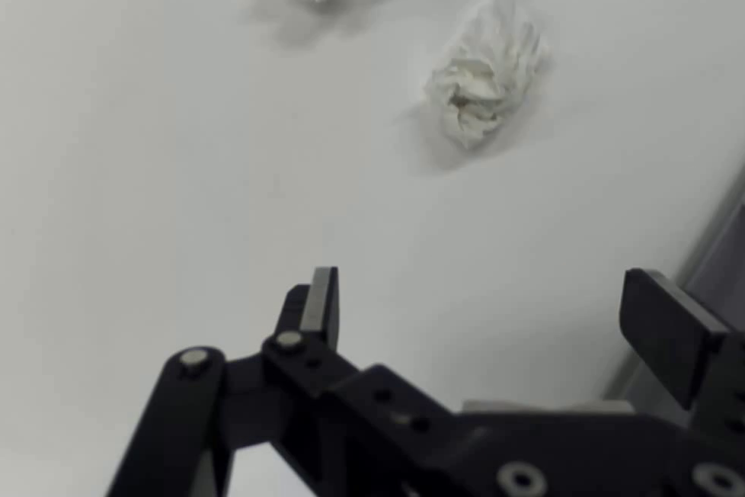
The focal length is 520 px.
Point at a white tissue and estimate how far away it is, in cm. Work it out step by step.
Pixel: (476, 88)
Opposite edges: (456, 40), (527, 90)
Size in pixels = sqrt((527 - 456)^2 + (90 - 40)^2) = 87 px
Physical size: about 4.3 cm
Distance from the camera = focal length * physical size / size in pixels = 520 * 4.3 / 87 = 25.7 cm
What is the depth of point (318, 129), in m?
0.269
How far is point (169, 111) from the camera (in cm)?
25.7
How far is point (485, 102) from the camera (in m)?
0.246
